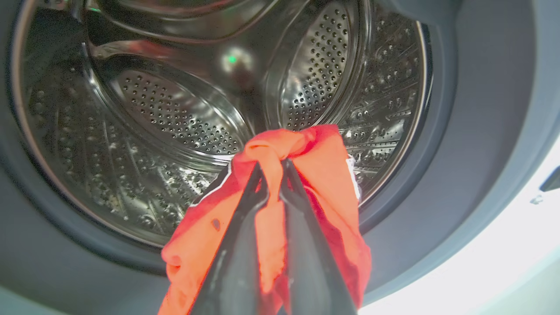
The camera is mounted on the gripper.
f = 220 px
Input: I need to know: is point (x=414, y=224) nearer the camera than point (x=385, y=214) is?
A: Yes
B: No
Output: A: Yes
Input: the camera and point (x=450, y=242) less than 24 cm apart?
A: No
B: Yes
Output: B: Yes
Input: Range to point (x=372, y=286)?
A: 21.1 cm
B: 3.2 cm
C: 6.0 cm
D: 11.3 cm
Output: A: 21.1 cm
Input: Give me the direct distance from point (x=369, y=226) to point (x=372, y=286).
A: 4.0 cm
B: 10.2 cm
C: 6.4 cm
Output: C: 6.4 cm
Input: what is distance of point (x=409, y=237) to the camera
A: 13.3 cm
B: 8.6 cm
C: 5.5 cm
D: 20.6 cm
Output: D: 20.6 cm
